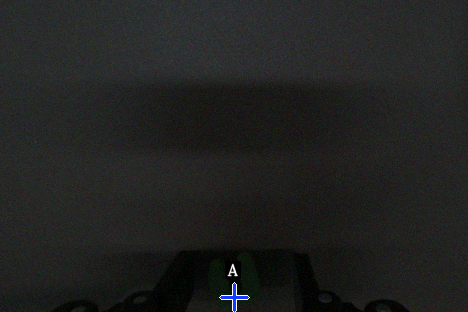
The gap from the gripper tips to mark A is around 19 mm.
